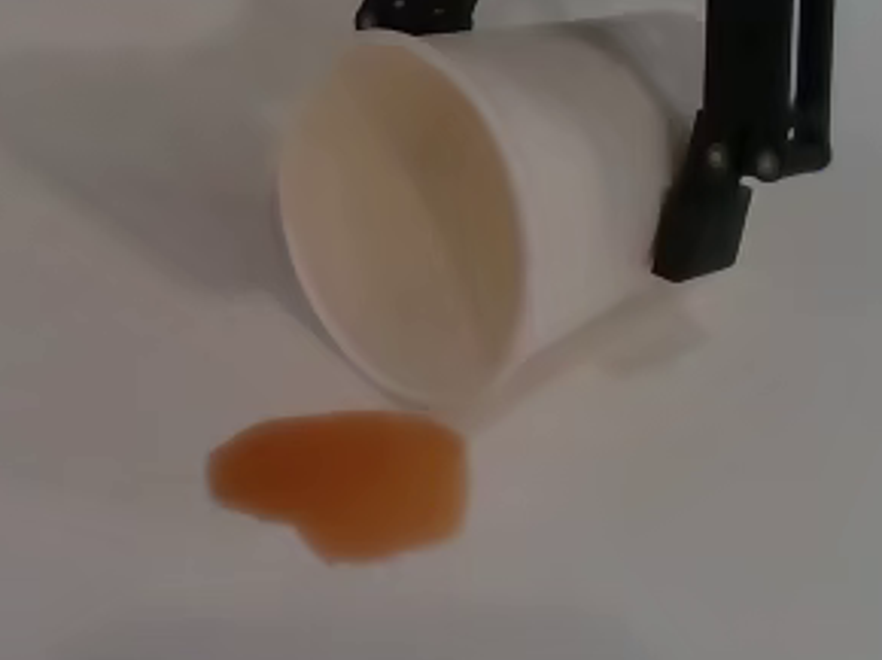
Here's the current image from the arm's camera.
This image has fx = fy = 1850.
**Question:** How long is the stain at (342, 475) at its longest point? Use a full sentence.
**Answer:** The length of the stain at (342, 475) is about 48 mm.

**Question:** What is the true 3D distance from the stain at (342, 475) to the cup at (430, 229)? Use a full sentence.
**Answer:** Going straight from the stain at (342, 475) to the cup at (430, 229) covers 50 mm.

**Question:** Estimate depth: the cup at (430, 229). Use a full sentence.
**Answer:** Relative to the camera, the cup at (430, 229) sits at a depth of 359 mm.

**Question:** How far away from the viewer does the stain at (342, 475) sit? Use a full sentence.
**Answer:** The stain at (342, 475) appears at a camera distance of 348 mm.

